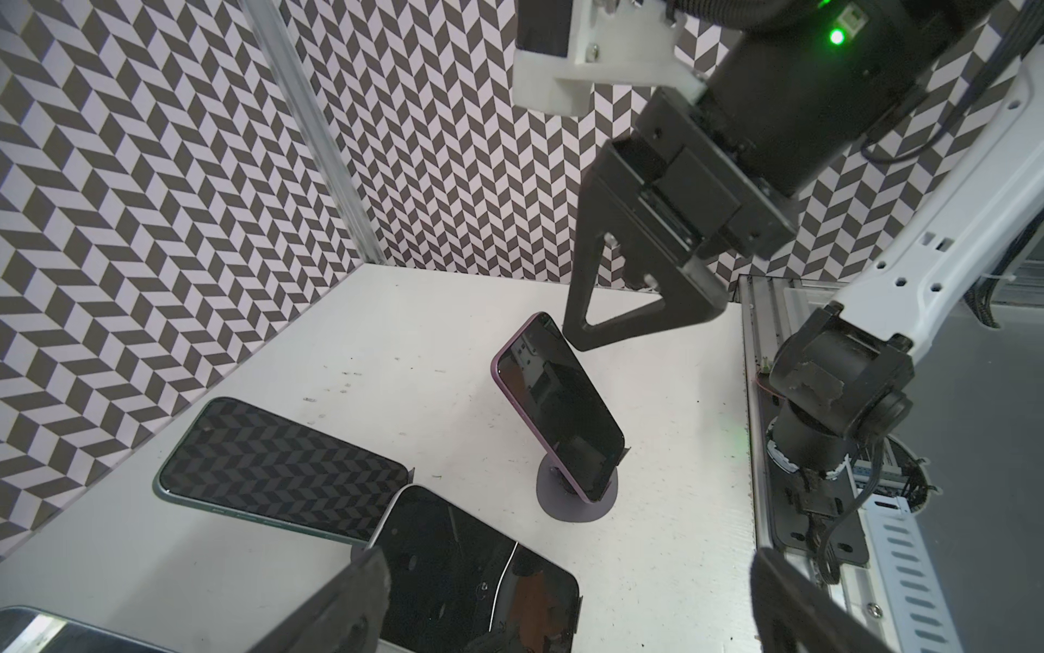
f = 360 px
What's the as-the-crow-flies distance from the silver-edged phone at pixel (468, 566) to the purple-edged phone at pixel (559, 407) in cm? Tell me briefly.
12.1 centimeters or so.
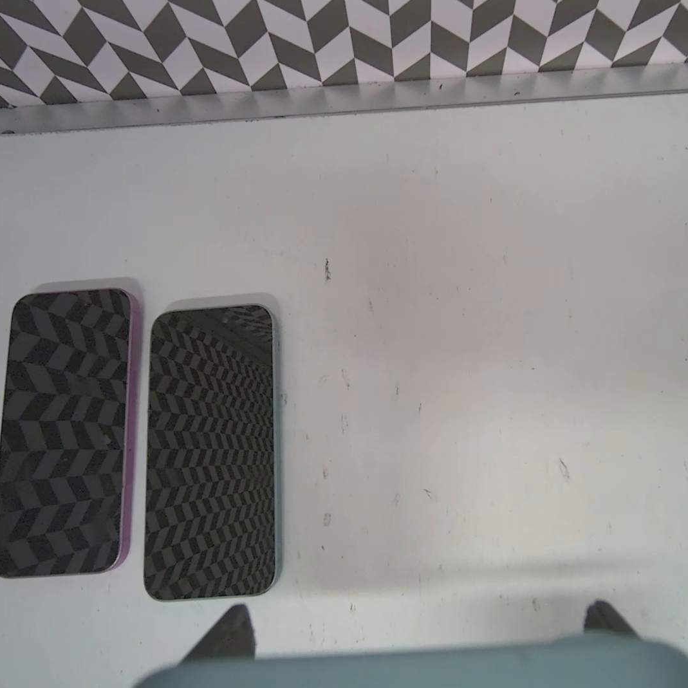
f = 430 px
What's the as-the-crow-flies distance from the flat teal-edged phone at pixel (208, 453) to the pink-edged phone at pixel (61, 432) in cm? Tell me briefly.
8.6 centimeters or so.
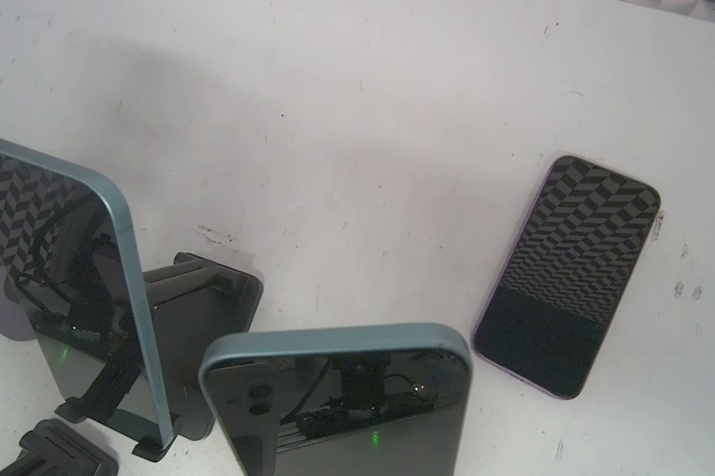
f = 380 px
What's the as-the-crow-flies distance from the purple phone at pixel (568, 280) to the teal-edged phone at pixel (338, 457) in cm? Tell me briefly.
21.1 centimeters or so.
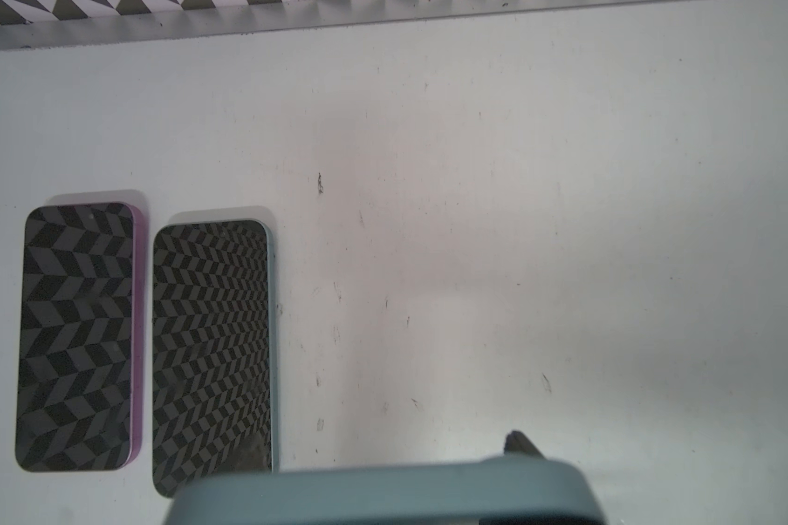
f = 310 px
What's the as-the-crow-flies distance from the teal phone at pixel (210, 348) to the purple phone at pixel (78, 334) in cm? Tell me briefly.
8.3 centimeters or so.
